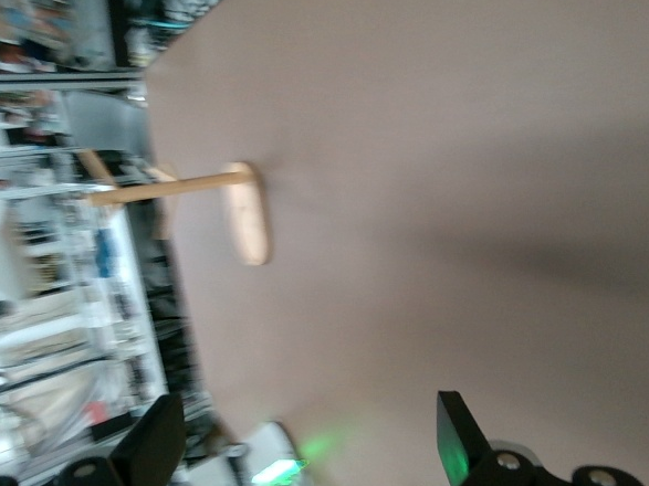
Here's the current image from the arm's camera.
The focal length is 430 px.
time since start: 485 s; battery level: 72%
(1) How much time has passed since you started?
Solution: It has been 485 seconds since I started.
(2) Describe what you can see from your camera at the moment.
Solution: The view is tilted and blurry, with a plain pinkish-beige surface taking up most of it. A cluttered area with pale shelves and assorted items runs down the left side, with a light wooden piece with a rounded end sticking out from it. Dark gripper parts show at the bottom, near a glowing green light.
(3) Taking the surface at column 617, row 76 as the closer one, how much farther is the spot @ column 242, row 203? In millimeters, please.
Solution: The range offset of the spot @ column 242, row 203 beyond the surface at column 617, row 76 is 591 mm.
(4) If you measured straight from the surface at column 283, row 420 to the surface at column 617, row 76 with a ruler, what would you get? In millimeters, please.
Solution: The estimated distance from the surface at column 617, row 76 to the surface at column 283, row 420 is 981 mm.
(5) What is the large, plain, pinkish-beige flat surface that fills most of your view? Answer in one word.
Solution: Floor
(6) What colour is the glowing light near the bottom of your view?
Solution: The glowing light is green.
(7) What distance separates the surface at column 294, row 366 from the spot @ column 242, row 203? In millimeters, please.
Solution: A straight line from the surface at column 294, row 366 to the spot @ column 242, row 203 would be 362 mm long.
